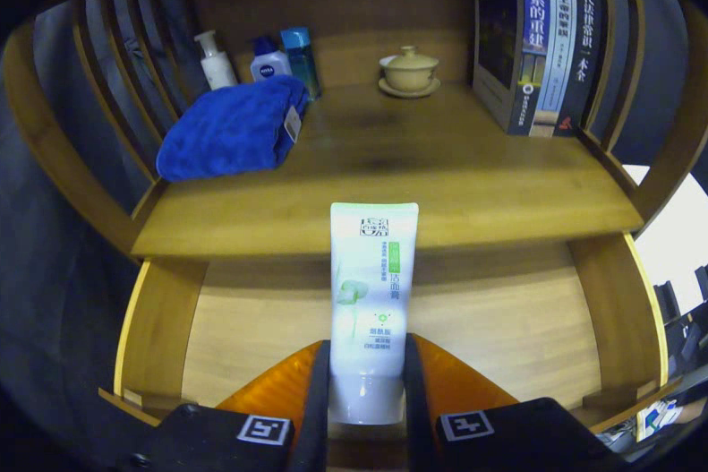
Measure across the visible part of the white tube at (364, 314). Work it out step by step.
Actual span ≈ 3.5 cm
Edge pixels: (331, 314), (408, 315)
Apparent span = √((408 − 331)² + (315 − 314)²) = 77 px
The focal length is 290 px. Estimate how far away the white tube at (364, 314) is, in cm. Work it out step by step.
Depth = focal length × actual span ÷ apparent span = 290 × 3.5 ÷ 77 = 13.2 cm
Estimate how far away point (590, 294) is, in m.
0.28
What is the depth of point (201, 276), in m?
0.37
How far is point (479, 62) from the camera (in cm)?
35.2
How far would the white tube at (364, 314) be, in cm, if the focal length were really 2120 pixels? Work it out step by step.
Depth = focal length × actual span ÷ apparent span = 2120 × 3.5 ÷ 77 = 96.4 cm
